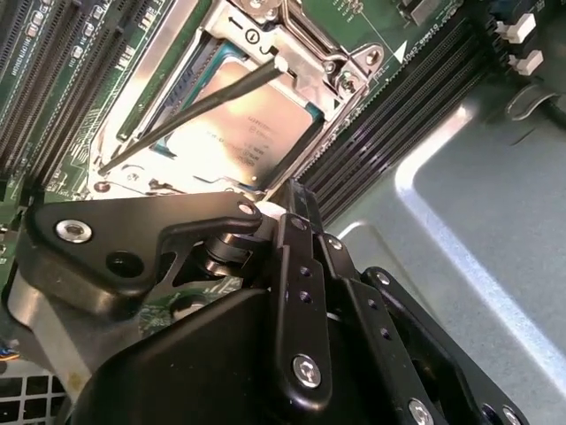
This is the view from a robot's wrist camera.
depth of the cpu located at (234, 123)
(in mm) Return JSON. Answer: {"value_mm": 118}
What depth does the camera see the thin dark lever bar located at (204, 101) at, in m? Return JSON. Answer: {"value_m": 0.109}
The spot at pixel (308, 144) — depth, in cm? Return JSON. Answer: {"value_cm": 14.0}
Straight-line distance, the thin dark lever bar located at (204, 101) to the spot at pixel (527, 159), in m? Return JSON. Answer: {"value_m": 0.133}
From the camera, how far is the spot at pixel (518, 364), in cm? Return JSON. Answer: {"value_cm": 12.8}
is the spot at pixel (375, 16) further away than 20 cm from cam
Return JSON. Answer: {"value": false}
